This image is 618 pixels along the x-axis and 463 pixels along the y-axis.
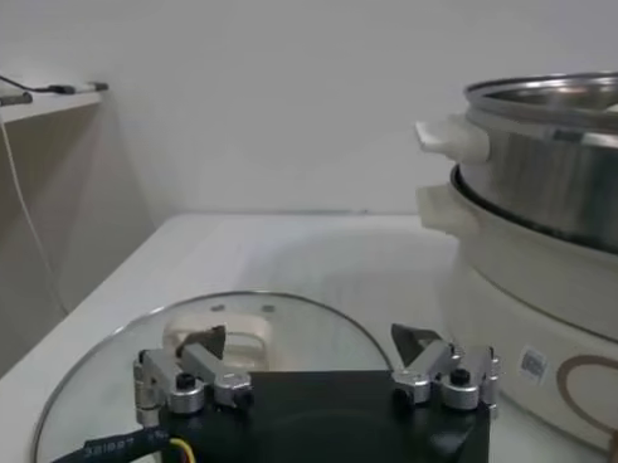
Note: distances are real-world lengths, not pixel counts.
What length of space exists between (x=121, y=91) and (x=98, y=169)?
0.476ft

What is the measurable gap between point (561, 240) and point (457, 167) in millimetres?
133

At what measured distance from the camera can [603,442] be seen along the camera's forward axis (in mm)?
267

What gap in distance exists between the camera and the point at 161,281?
0.50 meters

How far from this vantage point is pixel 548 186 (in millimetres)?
248

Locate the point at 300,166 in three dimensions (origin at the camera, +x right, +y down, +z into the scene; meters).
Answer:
(-0.015, -0.104, 0.664)

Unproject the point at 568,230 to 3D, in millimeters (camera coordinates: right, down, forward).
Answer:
(149, 0, 244)

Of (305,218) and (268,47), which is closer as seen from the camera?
(268,47)

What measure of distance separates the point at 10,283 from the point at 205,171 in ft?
1.65

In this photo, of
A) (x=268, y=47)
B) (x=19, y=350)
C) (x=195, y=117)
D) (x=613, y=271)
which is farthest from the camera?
(x=19, y=350)

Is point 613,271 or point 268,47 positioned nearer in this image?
point 613,271

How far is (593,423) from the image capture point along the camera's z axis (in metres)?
0.27

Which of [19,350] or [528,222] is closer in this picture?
[528,222]

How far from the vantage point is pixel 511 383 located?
30.6 cm

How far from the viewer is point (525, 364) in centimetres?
29.1

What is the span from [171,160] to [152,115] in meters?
0.08

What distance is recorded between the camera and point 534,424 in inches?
12.01

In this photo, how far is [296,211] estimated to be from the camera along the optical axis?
27.23 inches

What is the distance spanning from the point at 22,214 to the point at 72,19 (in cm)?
36.7

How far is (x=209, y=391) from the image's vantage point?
0.16 meters

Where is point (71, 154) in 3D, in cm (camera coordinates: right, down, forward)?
(-41.7, -13.6, 70.1)

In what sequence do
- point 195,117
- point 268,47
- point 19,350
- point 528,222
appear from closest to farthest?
point 528,222
point 268,47
point 195,117
point 19,350

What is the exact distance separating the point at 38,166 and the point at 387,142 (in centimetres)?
60.9
